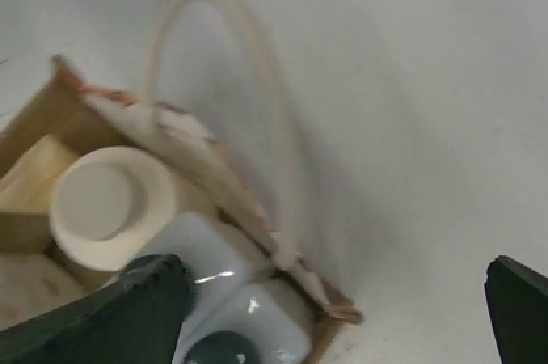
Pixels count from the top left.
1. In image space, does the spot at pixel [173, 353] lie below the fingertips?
Yes.
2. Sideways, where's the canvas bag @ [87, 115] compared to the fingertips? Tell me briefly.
Around 5.9 inches to the left.
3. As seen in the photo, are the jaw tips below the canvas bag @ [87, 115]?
Yes.
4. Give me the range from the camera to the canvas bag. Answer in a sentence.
The camera is 11.9 inches from the canvas bag.
